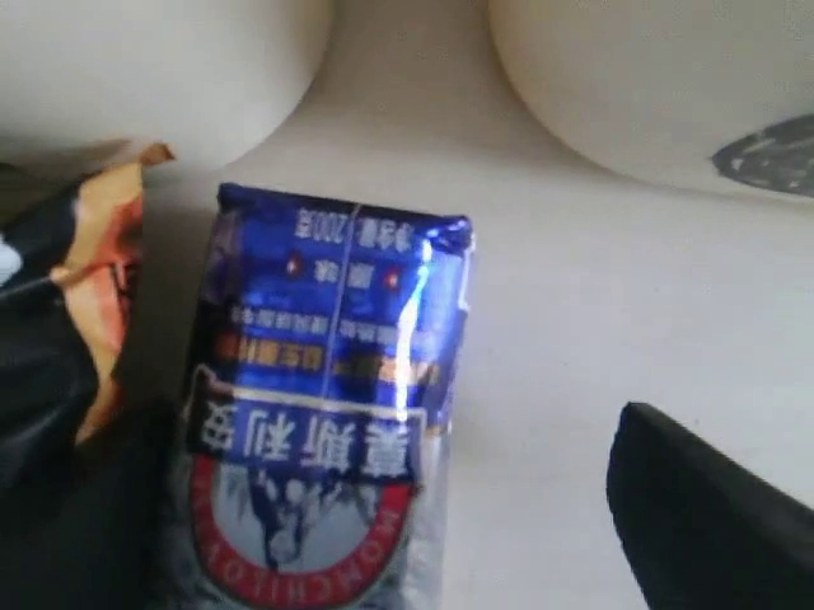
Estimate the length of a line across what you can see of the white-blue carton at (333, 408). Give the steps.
Physical size ≈ 4.3 cm
Edges: (186, 394), (452, 420)
Apparent size = √((452 - 186)² + (420 - 394)²) = 267 px
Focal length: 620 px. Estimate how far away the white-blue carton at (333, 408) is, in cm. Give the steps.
Depth = focal length × physical size / apparent size = 620 × 4.3 / 267 = 10.0 cm
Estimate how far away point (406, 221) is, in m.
0.100
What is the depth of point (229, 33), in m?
0.107
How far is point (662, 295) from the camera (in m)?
0.146
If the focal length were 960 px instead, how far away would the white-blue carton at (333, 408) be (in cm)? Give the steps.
Depth = focal length × physical size / apparent size = 960 × 4.3 / 267 = 15.5 cm
